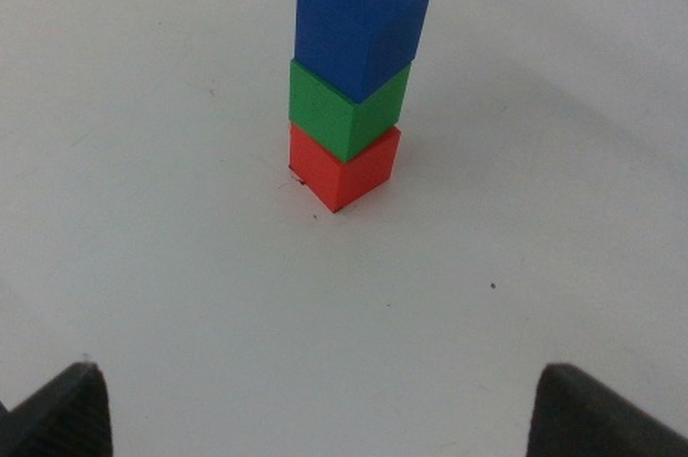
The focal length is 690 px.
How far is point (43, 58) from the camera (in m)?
0.528
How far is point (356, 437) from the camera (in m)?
0.386
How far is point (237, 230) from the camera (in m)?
0.453
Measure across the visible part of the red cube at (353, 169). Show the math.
True size ≈ 6.8 cm
Edge pixels: (290, 166), (390, 171)
Apparent size = √((390 − 290)² + (171 − 166)²) = 100 px
